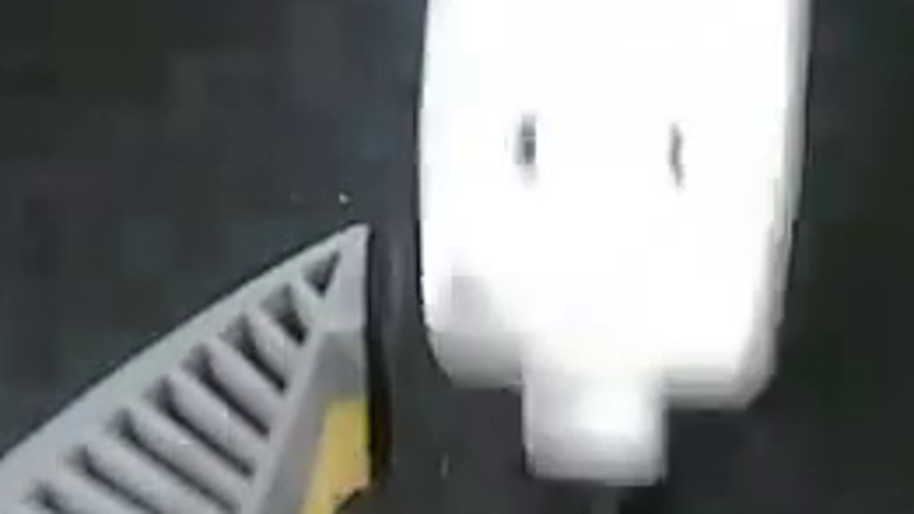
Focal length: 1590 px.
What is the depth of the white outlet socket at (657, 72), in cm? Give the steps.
Real size ≈ 3.0 cm
Edge pixels: (425, 56), (803, 83)
Size in pixels = √((803 - 425)² + (83 - 56)²) = 379 px
Depth = focal length · real size / size in pixels = 1590 · 3.0 / 379 = 12.6 cm
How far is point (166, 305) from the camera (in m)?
0.14
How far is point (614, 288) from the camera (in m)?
0.13
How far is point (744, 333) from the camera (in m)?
0.13
